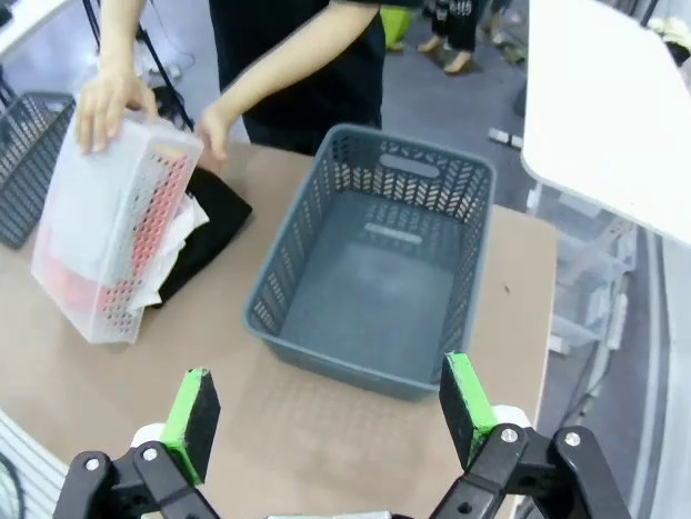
Question: distance camera the spot at pixel (x=453, y=238)
Answer: 58.1 centimeters.

Question: Which of these two is further from the camera: the spot at pixel (x=376, y=468), the spot at pixel (x=162, y=22)?
Answer: The spot at pixel (x=162, y=22).

Question: Given 200 centimeters, is the spot at pixel (x=527, y=18) nearer the camera than that?
Answer: No.

Question: does the camera sit more than 20 centimeters from the spot at pixel (x=59, y=465)
Answer: Yes.

Question: How far is the spot at pixel (x=628, y=349) from me, looking through this camera?
Answer: 136.4 centimeters.

Question: Camera-to-spot at pixel (x=137, y=289) range?
Answer: 47.5 centimeters.

Question: Could you tell me how far apart the spot at pixel (x=527, y=18) and the spot at pixel (x=628, y=349) really are?
Answer: 263.2 centimeters.

